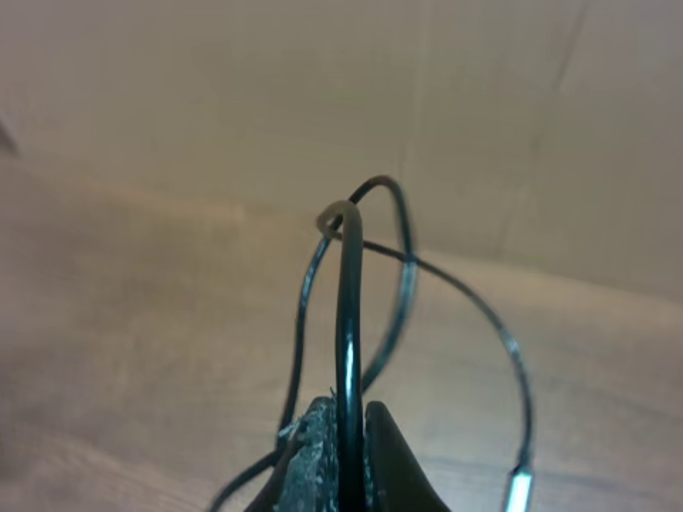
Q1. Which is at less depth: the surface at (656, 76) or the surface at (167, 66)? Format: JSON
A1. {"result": "surface at (656, 76)"}

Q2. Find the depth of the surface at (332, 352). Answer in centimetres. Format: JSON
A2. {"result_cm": 54.6}

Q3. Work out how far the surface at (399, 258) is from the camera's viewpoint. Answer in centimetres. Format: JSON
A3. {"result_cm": 63.1}

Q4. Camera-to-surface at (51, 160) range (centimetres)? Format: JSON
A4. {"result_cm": 78.8}

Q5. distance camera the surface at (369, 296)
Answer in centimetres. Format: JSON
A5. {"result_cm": 59.8}

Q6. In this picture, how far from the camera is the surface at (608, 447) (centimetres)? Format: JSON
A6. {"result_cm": 45.5}

